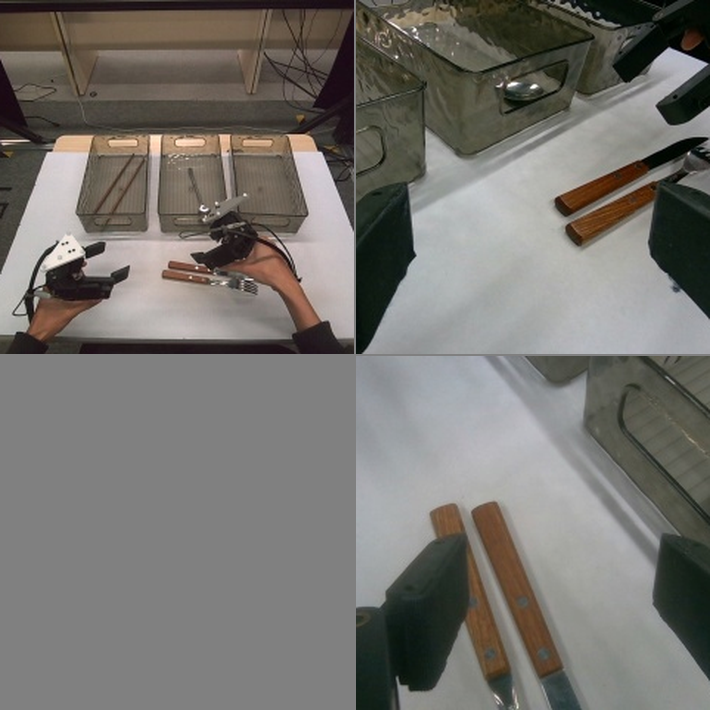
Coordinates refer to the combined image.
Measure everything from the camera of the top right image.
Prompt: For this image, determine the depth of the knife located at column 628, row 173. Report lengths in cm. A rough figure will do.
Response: 27 centimetres

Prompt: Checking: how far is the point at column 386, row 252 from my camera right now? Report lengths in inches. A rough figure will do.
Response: 3 inches

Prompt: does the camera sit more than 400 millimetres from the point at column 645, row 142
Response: no

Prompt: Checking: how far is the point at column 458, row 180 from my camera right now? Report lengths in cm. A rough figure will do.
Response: 24 centimetres

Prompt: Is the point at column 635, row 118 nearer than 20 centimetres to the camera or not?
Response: no

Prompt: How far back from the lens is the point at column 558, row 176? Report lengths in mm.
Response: 269 millimetres

